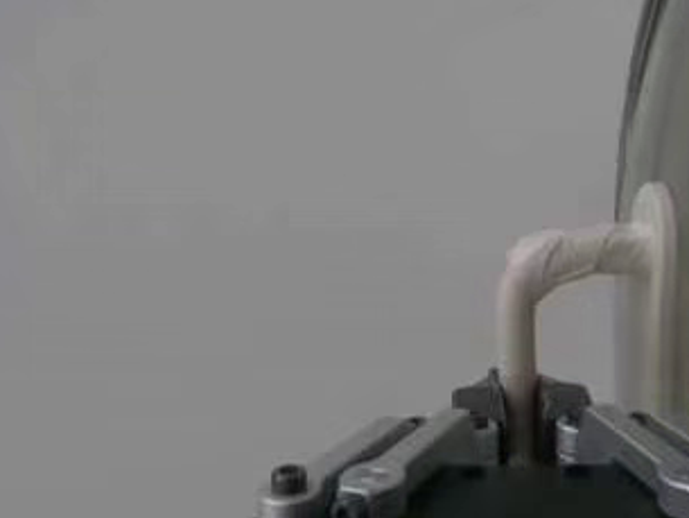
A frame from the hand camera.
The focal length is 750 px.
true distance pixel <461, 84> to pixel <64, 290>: 31.1 cm
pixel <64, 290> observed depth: 55.7 cm
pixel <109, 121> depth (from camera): 54.7 cm
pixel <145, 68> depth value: 54.1 cm
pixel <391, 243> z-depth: 51.9 cm
